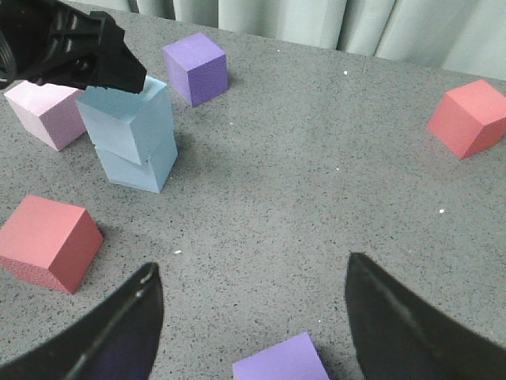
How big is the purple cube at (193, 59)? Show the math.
Physical span ~ 8.3 cm
Edge pixels: (184, 38), (210, 98)
Span in pixels = sqrt((210 - 184)**2 + (98 - 38)**2) = 65 px
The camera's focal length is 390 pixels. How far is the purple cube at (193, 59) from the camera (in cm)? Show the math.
Depth = focal length * physical span / span in pixels = 390 * 8.3 / 65 = 49.8 cm
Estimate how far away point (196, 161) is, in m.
0.470
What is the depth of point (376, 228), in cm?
42.0
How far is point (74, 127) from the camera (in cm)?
47.3
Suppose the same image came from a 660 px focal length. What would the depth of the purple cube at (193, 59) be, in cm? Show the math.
Depth = focal length * physical span / span in pixels = 660 * 8.3 / 65 = 84.3 cm
